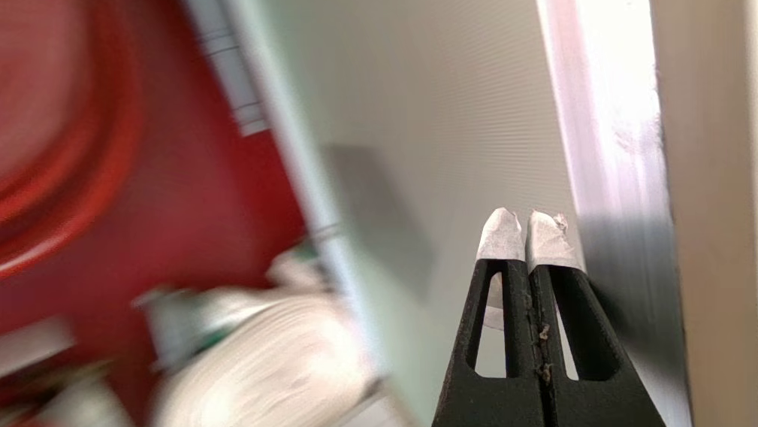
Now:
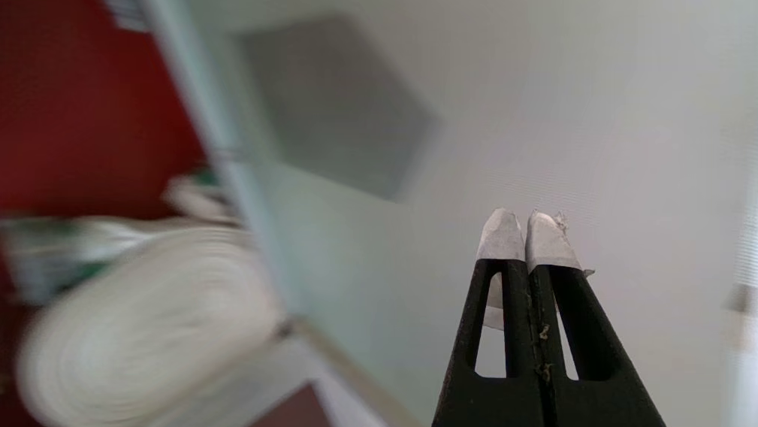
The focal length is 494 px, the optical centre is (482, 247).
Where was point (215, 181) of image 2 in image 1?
[316, 254]
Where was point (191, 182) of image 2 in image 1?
[295, 256]
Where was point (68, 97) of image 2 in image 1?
[199, 191]
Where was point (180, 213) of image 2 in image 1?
[285, 283]
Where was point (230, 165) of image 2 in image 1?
[330, 240]
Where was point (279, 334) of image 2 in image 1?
[367, 394]
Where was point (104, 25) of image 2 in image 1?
[232, 136]
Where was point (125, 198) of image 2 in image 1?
[237, 273]
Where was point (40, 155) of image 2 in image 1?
[175, 241]
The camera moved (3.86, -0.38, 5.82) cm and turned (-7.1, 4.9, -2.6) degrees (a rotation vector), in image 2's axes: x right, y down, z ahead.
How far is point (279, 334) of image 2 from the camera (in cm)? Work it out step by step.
Same point in image 1: (367, 394)
Lens distortion: small
Corrected for the turn = (367, 394) rotated by (7.1, -4.9, 2.6) degrees = (320, 326)
Parallax in x = 320 − 279 = 41 px
Pixels from centre = 320 − 482 = -162 px
Depth = (focal length × move right − pixels from centre × move ahead) / parallax = (494 × 3.86 − (-162) × 5.82) / 41 = (1906.84 − (-942.84)) / 41 = 2849.68 / 41 = 69.5 cm
